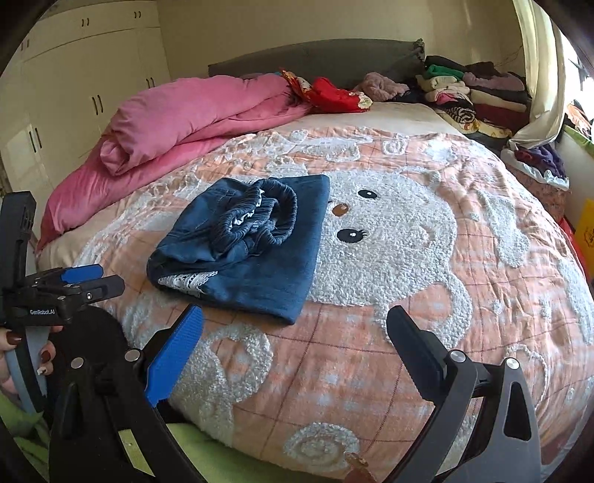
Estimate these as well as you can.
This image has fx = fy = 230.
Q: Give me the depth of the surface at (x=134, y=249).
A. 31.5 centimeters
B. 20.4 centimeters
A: A. 31.5 centimeters
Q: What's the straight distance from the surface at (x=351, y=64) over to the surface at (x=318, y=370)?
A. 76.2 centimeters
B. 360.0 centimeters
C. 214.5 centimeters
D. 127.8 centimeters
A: C. 214.5 centimeters
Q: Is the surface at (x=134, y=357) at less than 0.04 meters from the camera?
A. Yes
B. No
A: B. No
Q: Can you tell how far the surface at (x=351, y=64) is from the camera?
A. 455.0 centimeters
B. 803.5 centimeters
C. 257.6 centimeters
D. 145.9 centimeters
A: D. 145.9 centimeters
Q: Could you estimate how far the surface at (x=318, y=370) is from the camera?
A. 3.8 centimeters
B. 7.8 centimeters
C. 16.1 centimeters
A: C. 16.1 centimeters
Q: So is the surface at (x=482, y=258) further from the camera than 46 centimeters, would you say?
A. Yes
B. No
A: B. No
